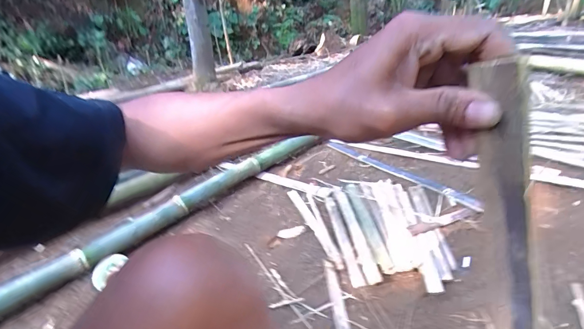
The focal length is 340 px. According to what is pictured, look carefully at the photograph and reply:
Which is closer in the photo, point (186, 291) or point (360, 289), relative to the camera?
point (186, 291)

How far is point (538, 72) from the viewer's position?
7.111 feet

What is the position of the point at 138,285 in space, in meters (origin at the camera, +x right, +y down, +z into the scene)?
(-0.122, 0.096, 0.271)

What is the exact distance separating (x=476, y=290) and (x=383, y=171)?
1.901 ft

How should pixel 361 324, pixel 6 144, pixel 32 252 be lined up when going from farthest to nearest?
pixel 32 252 → pixel 361 324 → pixel 6 144

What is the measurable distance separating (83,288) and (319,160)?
37.29 inches

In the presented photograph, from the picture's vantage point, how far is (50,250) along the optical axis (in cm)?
111.9

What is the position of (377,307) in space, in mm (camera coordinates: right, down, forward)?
(198, 331, 787)

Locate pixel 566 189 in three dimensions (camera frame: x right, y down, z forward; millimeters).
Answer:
(868, 78, 1077)

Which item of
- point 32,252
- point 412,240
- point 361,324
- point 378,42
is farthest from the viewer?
point 32,252

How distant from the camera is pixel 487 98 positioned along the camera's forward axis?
0.602 feet

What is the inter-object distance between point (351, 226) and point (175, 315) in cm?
81.0

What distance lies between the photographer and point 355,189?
3.923 feet

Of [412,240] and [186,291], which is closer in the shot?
[186,291]

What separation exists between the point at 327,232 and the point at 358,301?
0.834 feet

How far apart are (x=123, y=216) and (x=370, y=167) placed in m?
0.95

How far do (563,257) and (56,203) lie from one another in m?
1.04

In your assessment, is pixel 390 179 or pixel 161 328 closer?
pixel 161 328

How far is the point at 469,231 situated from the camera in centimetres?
95.7

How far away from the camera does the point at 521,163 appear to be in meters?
0.19

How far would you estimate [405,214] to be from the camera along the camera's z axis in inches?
40.65

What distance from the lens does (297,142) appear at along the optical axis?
59.08 inches

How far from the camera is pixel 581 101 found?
182.2cm
